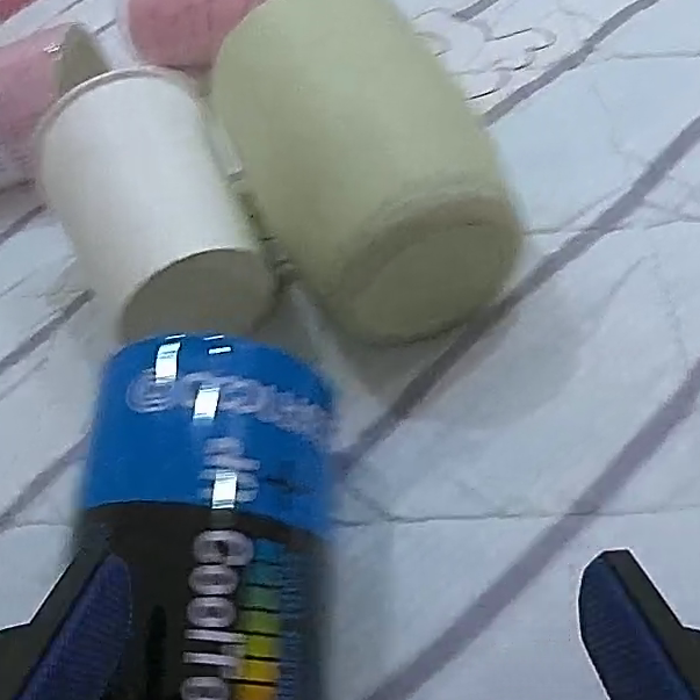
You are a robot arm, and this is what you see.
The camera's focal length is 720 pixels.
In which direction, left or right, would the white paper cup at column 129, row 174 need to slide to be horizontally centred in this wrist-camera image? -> right
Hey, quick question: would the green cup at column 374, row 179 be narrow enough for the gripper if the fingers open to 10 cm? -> yes
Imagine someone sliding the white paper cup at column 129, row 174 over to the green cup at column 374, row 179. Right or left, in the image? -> right
